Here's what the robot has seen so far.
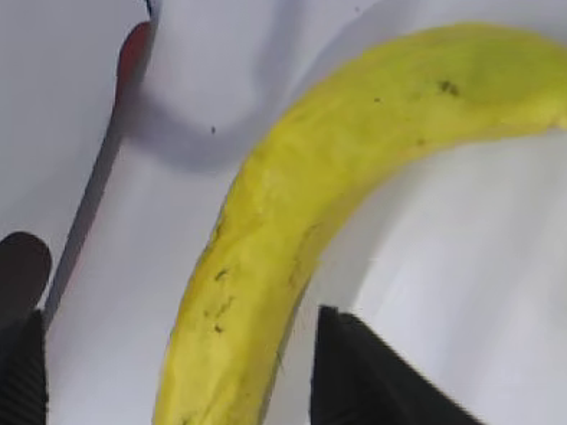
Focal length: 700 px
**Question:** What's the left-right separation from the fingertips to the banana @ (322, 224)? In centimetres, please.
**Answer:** right: 4.4 centimetres

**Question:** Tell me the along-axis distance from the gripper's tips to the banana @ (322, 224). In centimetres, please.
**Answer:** 8.3 centimetres

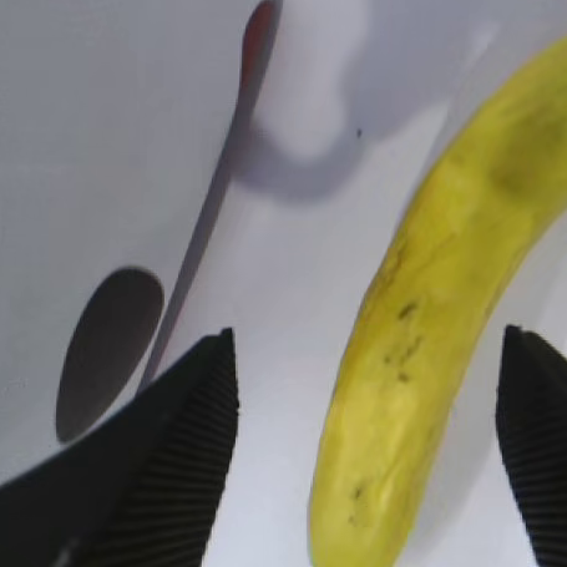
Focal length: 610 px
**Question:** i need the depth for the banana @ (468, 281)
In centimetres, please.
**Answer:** 14.4 centimetres

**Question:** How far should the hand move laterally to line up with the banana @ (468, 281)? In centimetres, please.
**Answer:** right: 2.5 centimetres

